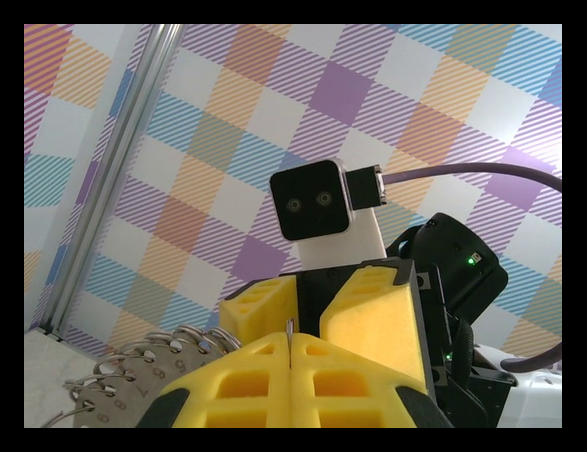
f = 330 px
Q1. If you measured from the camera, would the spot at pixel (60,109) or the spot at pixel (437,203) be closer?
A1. the spot at pixel (60,109)

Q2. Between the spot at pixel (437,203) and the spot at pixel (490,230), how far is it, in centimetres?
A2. 10.8 cm

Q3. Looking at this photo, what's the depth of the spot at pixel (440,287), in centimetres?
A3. 16.9 cm

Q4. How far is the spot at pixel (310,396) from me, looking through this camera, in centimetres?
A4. 6.1 cm

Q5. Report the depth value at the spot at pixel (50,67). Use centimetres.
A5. 44.3 cm

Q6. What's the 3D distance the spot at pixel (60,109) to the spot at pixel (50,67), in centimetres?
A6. 6.2 cm

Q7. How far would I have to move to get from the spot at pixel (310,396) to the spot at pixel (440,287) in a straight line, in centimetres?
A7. 13.1 cm

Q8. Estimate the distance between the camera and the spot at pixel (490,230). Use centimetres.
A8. 59.7 cm

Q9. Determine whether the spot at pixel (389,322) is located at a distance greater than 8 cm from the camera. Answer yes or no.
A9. yes

